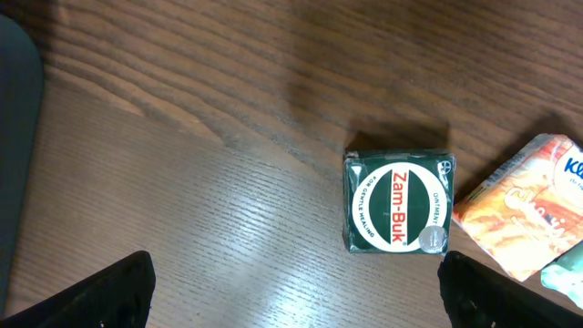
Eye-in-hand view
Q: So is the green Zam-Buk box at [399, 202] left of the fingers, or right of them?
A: right
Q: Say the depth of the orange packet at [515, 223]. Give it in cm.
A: roughly 16.7 cm
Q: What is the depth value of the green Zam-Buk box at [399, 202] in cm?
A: roughly 17.4 cm
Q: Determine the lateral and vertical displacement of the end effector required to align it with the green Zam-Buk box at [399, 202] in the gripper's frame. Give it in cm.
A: right 6.3 cm; down 2.5 cm
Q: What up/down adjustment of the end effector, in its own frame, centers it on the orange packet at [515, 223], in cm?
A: down 3.2 cm
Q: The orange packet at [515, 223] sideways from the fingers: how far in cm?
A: right 12.7 cm
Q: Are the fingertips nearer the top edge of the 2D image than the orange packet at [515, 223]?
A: no
